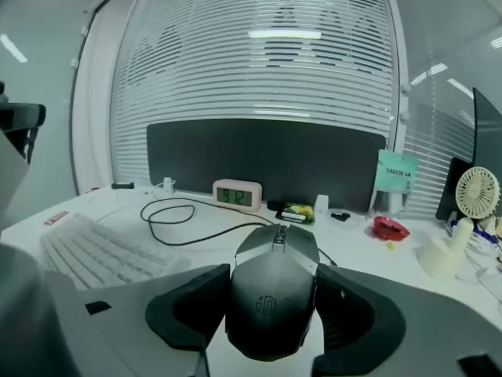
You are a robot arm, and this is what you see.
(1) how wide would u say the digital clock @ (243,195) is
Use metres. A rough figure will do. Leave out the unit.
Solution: 0.08
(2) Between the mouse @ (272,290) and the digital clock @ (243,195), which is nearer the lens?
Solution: mouse
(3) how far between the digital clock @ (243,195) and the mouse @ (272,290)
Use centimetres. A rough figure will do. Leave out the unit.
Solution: 34
